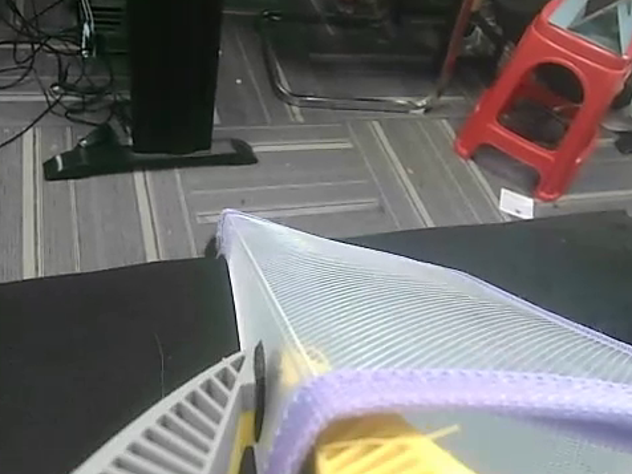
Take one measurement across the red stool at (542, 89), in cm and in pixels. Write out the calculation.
Actual size ≈ 26.3 cm
Edges: (504, 69), (600, 120)
Size in pixels = √((600 − 504)² + (120 − 69)²) = 109 px
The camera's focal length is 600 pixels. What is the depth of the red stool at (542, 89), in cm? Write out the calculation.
Distance from the camera = focal length × actual size / size in pixels = 600 × 26.3 / 109 = 144.8 cm
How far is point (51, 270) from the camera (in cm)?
112.7
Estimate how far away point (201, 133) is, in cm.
133.6
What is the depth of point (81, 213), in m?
1.223
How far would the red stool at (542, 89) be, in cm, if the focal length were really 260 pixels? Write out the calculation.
Distance from the camera = focal length × actual size / size in pixels = 260 × 26.3 / 109 = 62.7 cm
